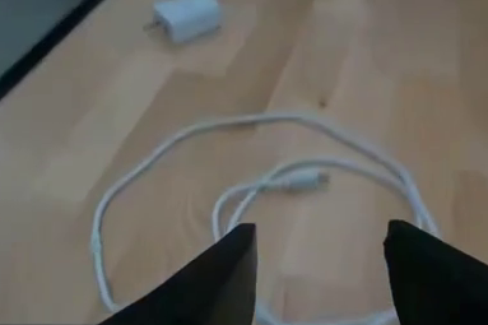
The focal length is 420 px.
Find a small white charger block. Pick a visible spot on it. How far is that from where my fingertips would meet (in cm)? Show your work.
Where the fingertips would meet: at (321, 238), depth ≈ 10.9 cm
Small white charger block: at (187, 13), depth ≈ 33.5 cm
Forward = object depth - fingertip depth = 33.5 - 10.9 = 22.6 cm
Right of the fingertips ≈ -8.6 cm
Down from the fingertips ≈ -14.3 cm
Total distance = sqrt(forward^2 + right^2 + down^2) = sqrt(22.6^2 + (-8.6)^2 + (-14.3)^2) = 28.1 cm
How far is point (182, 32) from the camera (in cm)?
33.8
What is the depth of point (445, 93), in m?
0.289
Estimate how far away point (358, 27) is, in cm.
34.3
